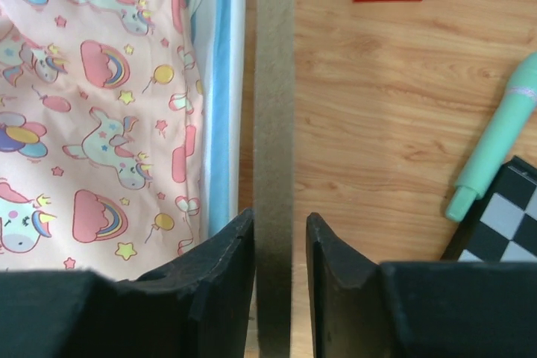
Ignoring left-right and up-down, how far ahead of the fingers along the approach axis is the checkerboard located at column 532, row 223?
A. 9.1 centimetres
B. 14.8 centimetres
A

